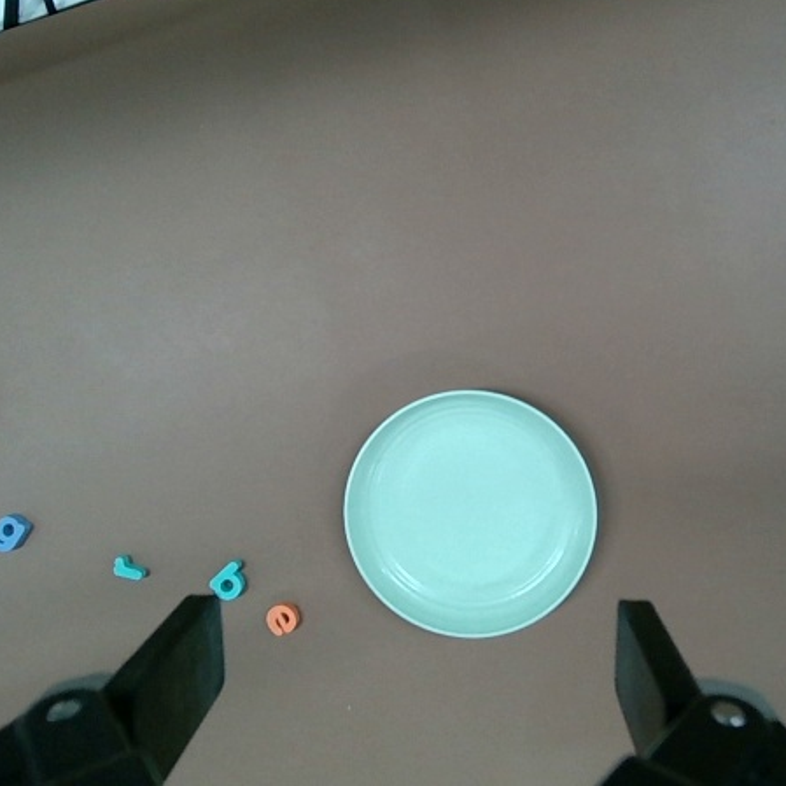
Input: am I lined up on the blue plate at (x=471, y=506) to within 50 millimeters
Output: no
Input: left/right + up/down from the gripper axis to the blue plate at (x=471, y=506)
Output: Right 16 millimeters and down 96 millimeters.
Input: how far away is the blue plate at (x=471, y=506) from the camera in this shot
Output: 549 millimeters.
